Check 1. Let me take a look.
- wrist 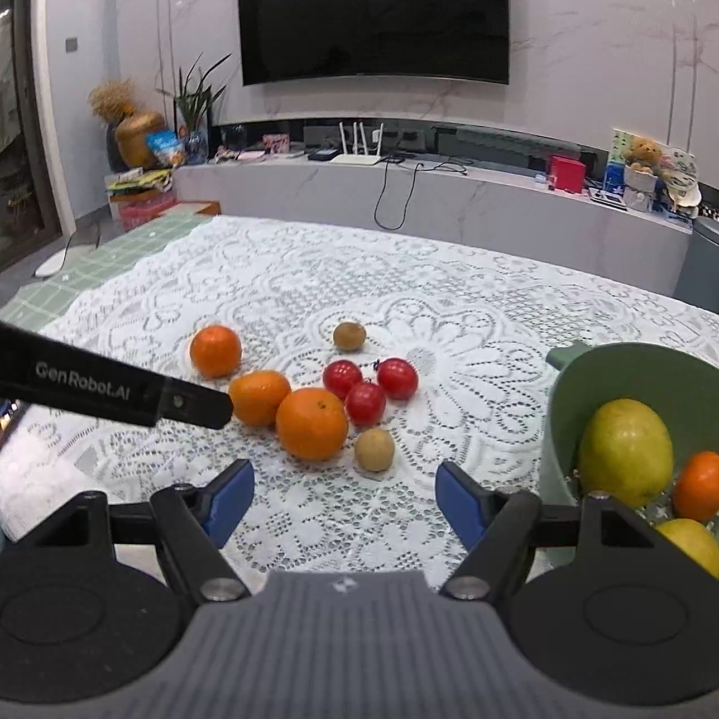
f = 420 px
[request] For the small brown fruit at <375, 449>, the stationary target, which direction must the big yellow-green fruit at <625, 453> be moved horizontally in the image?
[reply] left
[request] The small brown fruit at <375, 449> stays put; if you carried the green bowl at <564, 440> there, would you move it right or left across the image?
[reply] left
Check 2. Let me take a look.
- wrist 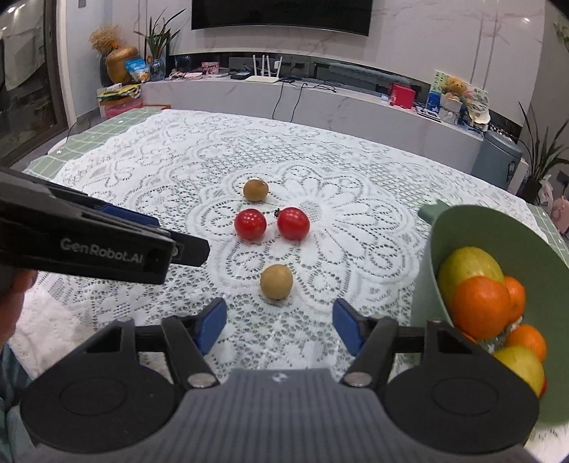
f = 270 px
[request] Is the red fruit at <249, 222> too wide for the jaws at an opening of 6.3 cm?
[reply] no
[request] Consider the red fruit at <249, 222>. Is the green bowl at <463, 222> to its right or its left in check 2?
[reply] right
